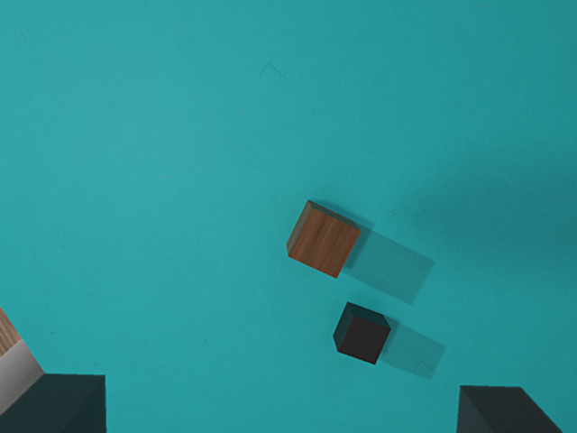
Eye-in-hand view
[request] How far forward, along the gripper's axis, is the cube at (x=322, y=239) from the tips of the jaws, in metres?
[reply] around 0.292m
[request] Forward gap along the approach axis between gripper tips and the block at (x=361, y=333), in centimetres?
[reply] around 30.5cm
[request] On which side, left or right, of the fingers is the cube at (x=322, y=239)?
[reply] right
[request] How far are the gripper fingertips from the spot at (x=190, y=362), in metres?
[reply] around 0.371m
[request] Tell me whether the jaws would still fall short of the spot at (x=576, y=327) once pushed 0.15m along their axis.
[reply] yes
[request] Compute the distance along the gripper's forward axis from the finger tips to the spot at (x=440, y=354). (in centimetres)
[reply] around 34.4cm
